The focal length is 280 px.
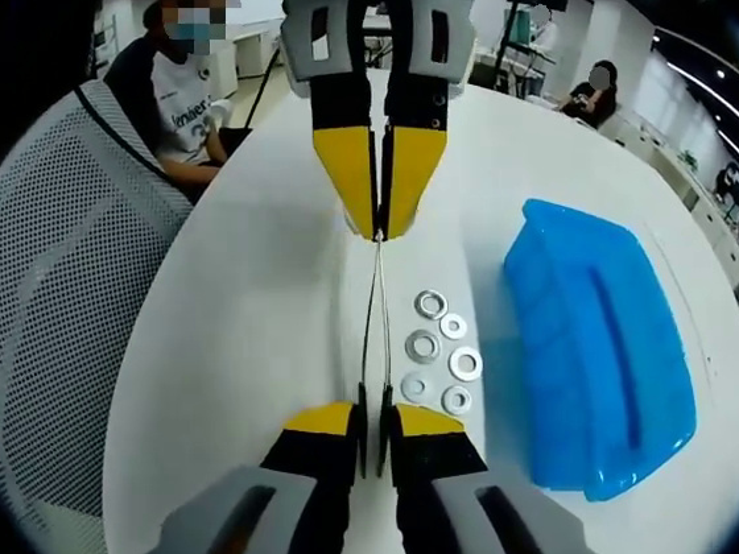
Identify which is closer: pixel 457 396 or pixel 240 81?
pixel 457 396

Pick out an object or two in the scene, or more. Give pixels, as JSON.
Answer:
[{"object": "mesh chair", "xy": [71, 286]}]

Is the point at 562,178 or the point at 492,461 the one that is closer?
the point at 492,461

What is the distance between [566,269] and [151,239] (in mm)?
330

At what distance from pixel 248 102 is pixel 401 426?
3200 mm

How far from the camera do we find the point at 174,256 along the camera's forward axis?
0.166m

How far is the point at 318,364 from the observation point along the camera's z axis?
0.440 ft

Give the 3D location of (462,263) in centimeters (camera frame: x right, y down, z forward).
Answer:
(6.3, -0.9, 18.1)

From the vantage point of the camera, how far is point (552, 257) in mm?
121

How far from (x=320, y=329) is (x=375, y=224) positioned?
0.216 feet

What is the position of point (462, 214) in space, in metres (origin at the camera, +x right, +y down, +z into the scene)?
(0.074, -0.051, 0.212)

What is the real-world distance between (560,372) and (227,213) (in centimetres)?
24.0

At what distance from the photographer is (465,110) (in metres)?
0.383

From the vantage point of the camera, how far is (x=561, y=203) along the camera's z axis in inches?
9.62

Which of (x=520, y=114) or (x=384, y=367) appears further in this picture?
(x=520, y=114)

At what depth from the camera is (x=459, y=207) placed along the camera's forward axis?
0.217m

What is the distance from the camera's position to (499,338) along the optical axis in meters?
0.149

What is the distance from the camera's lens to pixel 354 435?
0.270 ft
